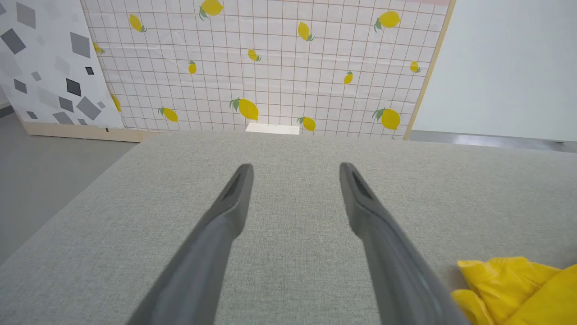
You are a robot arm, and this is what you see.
Q1. Could you check which is nearer to the camera, the surface at (461, 18) or the surface at (154, 217)? Reply in plain English.
A1. Comparing how far the surface at (461, 18) and the surface at (154, 217) are from the camera, the nearer is the surface at (154, 217).

Q2. Give the 3D distance separating the lemon-print wall @ (271, 68) and the surface at (219, 71). (in cm) No need to be exact. Reply in plain English.
A2. The real-world distance between the lemon-print wall @ (271, 68) and the surface at (219, 71) is approximately 19 centimeters.

Q3. Give me the range from the camera to the lemon-print wall @ (271, 68). (in cm) No need to be exact. Reply in plain English.
A3. Measured from the camera, the lemon-print wall @ (271, 68) is 80 centimeters away.

Q4. Is the surface at (333, 39) located more distant from the camera compared to the surface at (286, 209)?
A4. yes

Q5. How far away does the surface at (177, 225) sit from the point where this was shot? (in cm) No need to be exact. Reply in plain English.
A5. Seen from the camera, the surface at (177, 225) lies at a depth of 23 centimeters.

Q6. Report the depth value at the surface at (219, 71). (in cm) No need to be exact. Reply in plain English.
A6. From the lens, the surface at (219, 71) is about 80 centimeters away.

